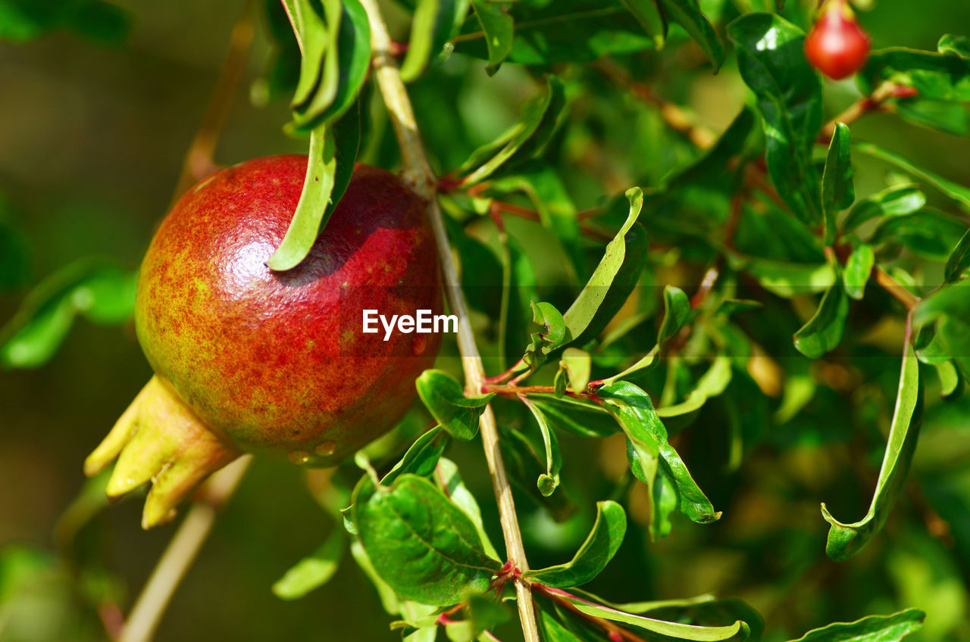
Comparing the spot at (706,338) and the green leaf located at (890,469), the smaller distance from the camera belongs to the green leaf located at (890,469).
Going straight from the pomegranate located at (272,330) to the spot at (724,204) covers 16.0 centimetres.
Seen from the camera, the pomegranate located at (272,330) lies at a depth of 27.0 centimetres.
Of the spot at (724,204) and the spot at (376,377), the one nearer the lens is the spot at (376,377).
